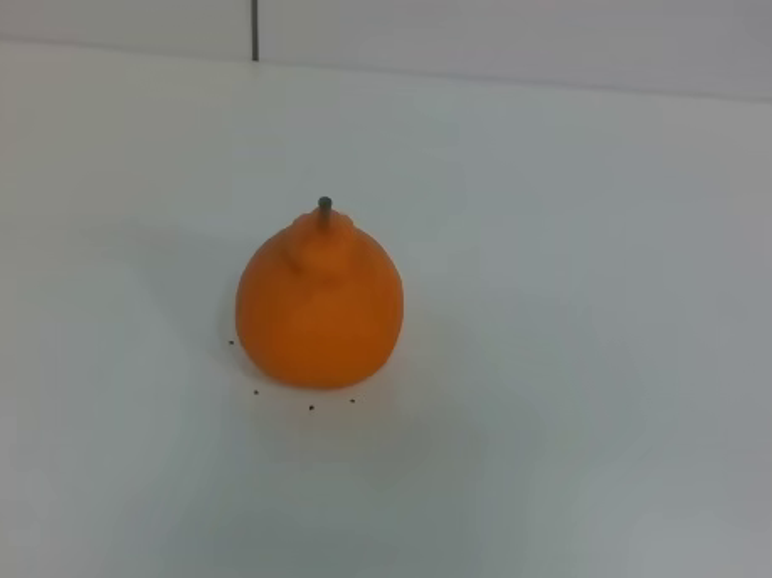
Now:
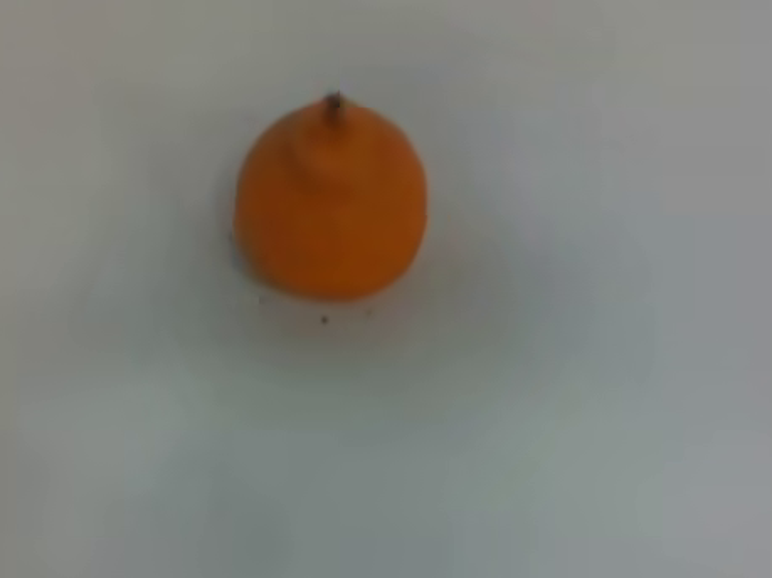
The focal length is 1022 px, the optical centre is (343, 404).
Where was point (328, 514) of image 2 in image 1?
[317, 560]
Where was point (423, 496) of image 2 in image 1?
[404, 545]
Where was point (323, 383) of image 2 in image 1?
[313, 455]
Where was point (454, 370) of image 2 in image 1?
[431, 446]
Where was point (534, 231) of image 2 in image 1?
[497, 342]
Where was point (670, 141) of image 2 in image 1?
[610, 279]
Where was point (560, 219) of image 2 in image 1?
[519, 334]
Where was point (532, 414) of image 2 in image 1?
[501, 480]
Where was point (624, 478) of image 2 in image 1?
[587, 531]
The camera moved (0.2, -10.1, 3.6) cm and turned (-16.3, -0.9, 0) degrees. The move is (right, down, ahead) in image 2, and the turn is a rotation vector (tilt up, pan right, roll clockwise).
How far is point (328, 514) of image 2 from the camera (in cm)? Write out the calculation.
Same point in image 1: (317, 560)
Lens distortion: small
Corrected for the turn = (317, 560) rotated by (16.3, 0.9, 0) degrees = (333, 267)
Disparity in y = 267 - 514 = -247 px
Pixels from centre = 267 - 404 = -137 px
Depth = (focal length * move down - pixels from centre * move ahead) / disparity = (1022 * (-10.1) - (-137) * 3.6) / (-247) = (-10322.2 - (-493.2)) / (-247) = -9829 / (-247) = 39.8 cm
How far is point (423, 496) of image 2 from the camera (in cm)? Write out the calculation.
Same point in image 1: (404, 545)
Lens distortion: small
Corrected for the turn = (404, 545) rotated by (16.3, 0.9, 0) degrees = (420, 252)
Disparity in y = 252 - 496 = -244 px
Pixels from centre = 252 - 404 = -152 px
Depth = (focal length * move down - pixels from centre * move ahead) / disparity = (1022 * (-10.1) - (-152) * 3.6) / (-244) = (-10322.2 - (-547.2)) / (-244) = -9775 / (-244) = 40.1 cm
